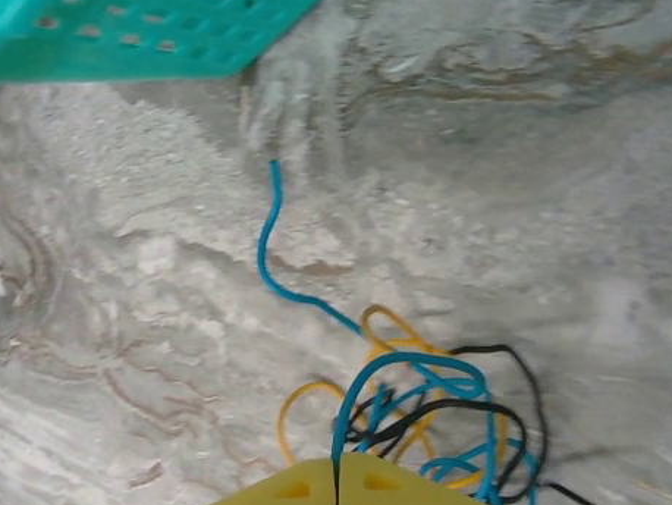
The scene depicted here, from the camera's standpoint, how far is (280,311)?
198mm

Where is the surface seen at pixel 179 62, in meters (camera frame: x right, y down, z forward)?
(-0.047, -0.057, 0.174)

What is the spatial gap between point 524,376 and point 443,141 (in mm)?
69

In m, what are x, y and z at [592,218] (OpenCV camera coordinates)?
(0.064, -0.009, 0.144)

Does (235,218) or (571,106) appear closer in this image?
(571,106)

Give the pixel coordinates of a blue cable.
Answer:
(345, 414)

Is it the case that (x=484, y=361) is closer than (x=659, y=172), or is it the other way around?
(x=659, y=172)

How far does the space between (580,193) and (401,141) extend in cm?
5.4

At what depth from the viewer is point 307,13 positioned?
0.635ft

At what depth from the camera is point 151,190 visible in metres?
0.235

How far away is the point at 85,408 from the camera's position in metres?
0.257

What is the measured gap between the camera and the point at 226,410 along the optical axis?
0.210m

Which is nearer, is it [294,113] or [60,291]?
[294,113]

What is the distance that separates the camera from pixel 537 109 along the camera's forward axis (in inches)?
6.00

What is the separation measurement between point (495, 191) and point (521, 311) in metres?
0.033

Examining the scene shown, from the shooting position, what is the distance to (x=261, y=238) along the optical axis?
20.3cm

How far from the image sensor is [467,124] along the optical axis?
163mm
